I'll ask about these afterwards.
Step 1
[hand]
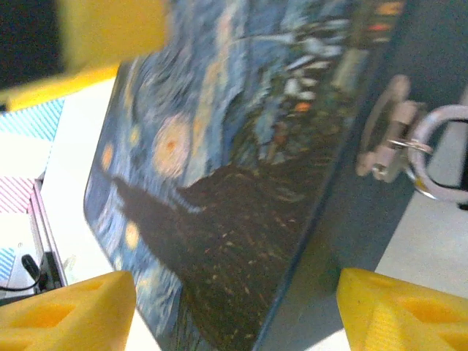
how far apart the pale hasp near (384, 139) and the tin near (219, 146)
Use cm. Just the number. 4.3
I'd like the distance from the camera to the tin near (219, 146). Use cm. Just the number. 8.4
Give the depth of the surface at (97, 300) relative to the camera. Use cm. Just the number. 7.2
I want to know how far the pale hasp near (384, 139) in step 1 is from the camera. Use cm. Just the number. 7.0
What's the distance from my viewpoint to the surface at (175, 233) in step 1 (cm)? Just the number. 9.5
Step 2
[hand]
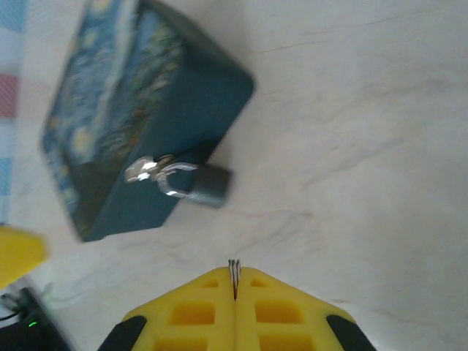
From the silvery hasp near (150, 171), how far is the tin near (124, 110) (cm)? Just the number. 4.4
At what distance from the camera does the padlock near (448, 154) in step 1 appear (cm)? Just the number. 10.6
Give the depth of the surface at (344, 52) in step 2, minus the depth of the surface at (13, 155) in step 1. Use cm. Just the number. -37.8
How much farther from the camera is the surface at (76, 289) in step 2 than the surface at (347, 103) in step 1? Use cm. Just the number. 33.0
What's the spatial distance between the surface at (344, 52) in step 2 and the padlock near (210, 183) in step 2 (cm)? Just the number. 12.2
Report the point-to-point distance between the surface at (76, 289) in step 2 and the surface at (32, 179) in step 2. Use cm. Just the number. 23.6
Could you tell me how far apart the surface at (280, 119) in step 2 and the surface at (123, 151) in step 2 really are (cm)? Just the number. 10.7
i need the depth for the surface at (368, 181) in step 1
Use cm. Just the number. 7.6
